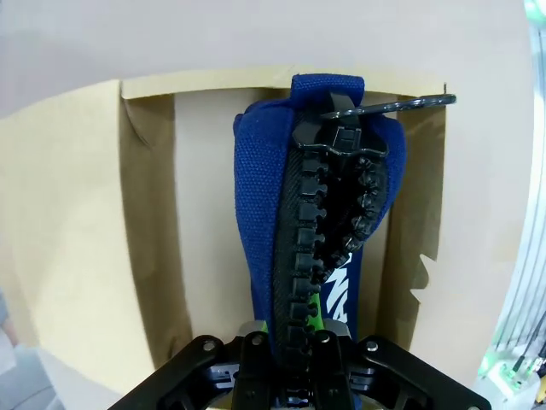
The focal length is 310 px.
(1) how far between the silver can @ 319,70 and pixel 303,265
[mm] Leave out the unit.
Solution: not in view
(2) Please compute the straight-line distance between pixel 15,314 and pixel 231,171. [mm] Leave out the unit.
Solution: 288
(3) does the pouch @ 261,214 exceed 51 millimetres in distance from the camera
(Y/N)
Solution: Y
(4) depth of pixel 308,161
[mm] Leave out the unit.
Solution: 98
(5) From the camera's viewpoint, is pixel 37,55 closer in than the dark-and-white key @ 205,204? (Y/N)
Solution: no dark-and-white key in this image
